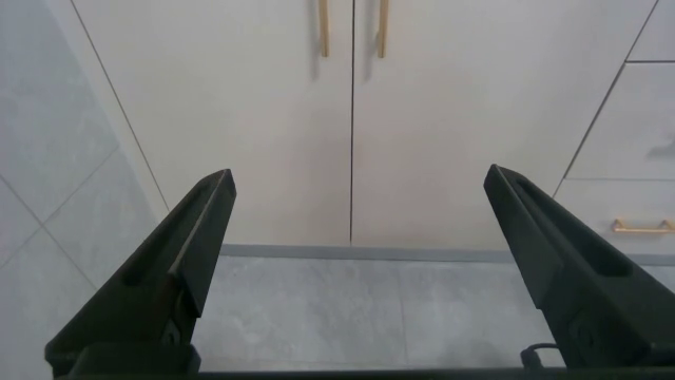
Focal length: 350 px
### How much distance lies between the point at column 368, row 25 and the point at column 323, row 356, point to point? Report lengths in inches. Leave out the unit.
27

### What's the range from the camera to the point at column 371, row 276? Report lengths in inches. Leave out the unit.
36

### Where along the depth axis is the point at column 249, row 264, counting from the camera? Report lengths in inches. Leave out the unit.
37

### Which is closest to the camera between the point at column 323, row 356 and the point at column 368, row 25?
point at column 368, row 25

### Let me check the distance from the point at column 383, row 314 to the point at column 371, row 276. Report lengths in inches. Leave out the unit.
4

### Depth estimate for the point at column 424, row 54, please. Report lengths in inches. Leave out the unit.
20

